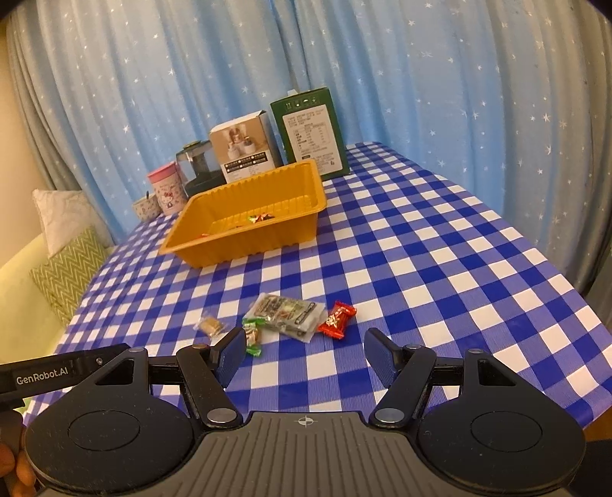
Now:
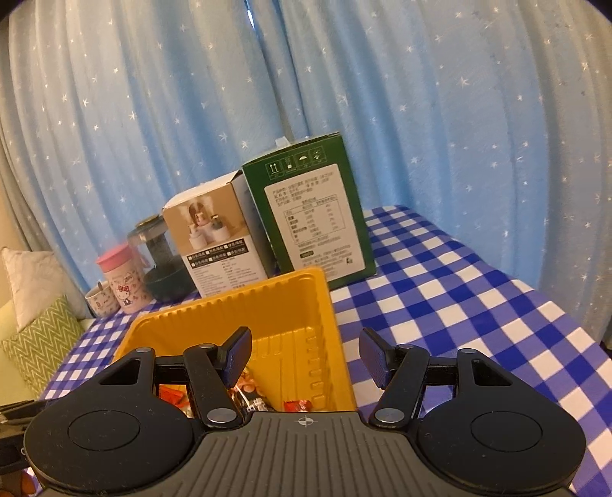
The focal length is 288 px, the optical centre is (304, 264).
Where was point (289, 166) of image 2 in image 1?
[297, 105]
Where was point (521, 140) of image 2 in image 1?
[478, 100]
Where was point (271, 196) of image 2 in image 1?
[286, 121]
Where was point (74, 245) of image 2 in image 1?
[104, 182]
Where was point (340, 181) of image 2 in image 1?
[327, 115]
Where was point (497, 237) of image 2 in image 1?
[457, 172]
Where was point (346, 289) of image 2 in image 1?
[331, 182]
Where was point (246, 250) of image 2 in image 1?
[265, 160]
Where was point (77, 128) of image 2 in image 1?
[116, 82]
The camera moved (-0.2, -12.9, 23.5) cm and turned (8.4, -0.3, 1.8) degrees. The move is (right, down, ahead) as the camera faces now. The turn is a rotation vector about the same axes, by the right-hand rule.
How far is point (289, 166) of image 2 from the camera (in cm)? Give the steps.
Match in image 1: (297, 105)
Lens distortion: too large to triangulate
Depth ≈ 32.5 cm
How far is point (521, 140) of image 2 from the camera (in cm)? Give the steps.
Match in image 1: (478, 100)
Lens distortion: too large to triangulate
Depth ≈ 52.3 cm
